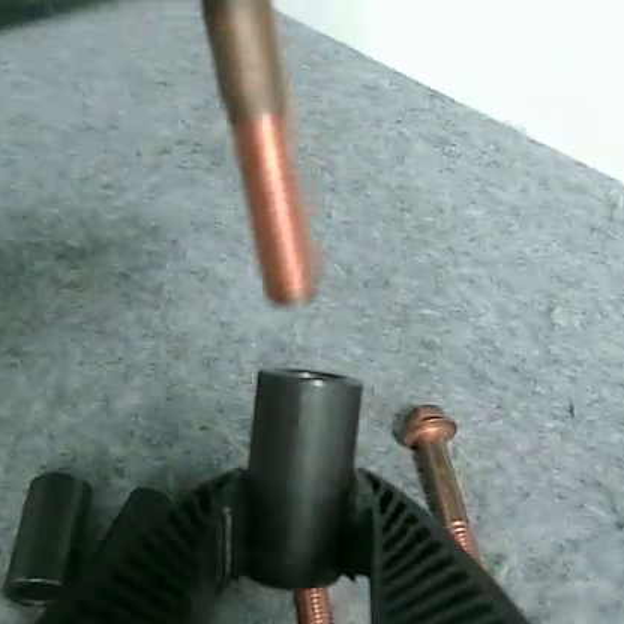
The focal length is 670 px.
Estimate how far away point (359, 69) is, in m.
0.470
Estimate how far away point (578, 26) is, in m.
0.403
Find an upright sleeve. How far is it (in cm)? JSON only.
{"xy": [306, 452], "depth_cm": 12.2}
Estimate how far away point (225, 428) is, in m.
0.240
